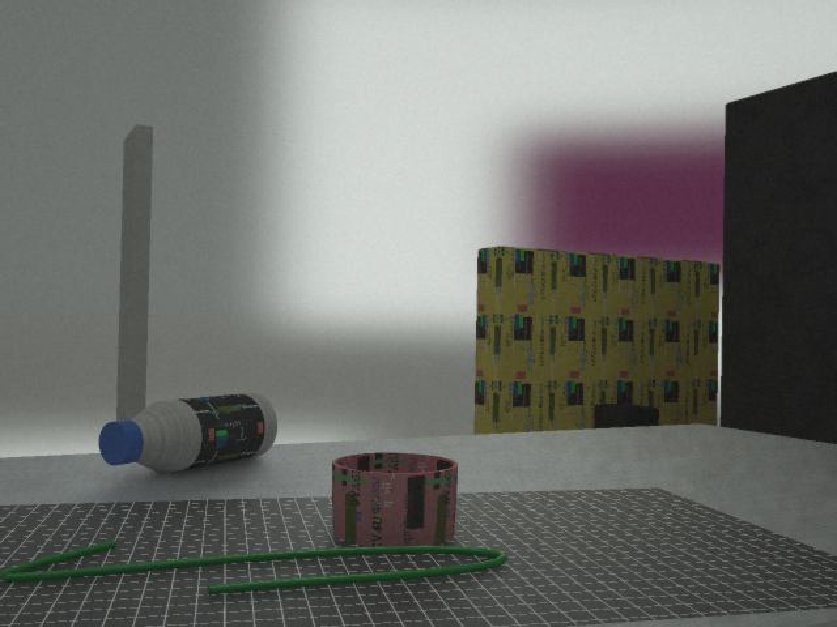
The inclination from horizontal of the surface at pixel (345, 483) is 89 deg.
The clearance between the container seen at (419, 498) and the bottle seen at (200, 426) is 0.175 meters.
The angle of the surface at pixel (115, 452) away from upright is 0 deg.
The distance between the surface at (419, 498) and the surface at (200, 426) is 0.245 meters.
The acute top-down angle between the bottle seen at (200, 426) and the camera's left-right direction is 59 deg.
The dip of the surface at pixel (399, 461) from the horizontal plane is 89 deg.
